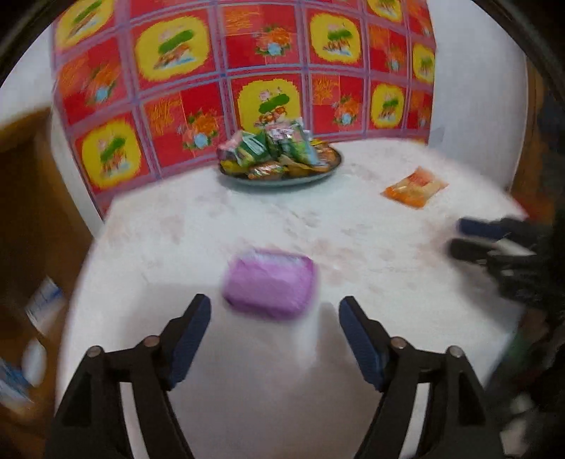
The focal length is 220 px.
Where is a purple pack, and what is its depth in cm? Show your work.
Location: (270, 284)
Edges: (224, 275), (315, 292)
Span in the image = √((315 - 224)² + (292 - 275)²) = 93 px
True span ≈ 6.0 cm
Depth = focal length × true span / span in the image = 220 × 6.0 / 93 = 14.2 cm
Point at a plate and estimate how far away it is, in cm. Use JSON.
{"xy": [283, 180], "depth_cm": 23.0}
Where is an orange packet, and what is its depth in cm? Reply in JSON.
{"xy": [413, 187], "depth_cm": 20.8}
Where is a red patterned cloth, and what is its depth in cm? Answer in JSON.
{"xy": [247, 71], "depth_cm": 27.1}
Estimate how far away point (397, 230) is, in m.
0.18
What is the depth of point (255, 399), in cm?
9.1
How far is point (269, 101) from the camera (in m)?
0.32
